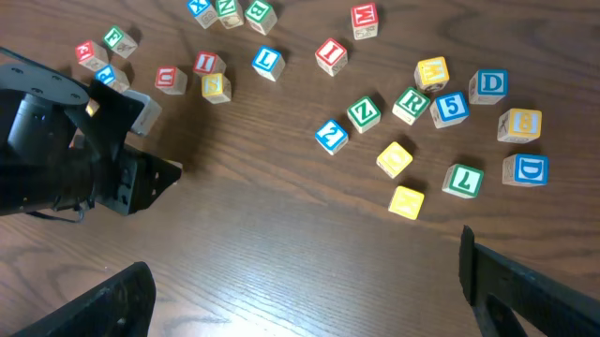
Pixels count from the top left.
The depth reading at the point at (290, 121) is 41 cm.
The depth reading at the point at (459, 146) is 37 cm.
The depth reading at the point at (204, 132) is 44 cm.
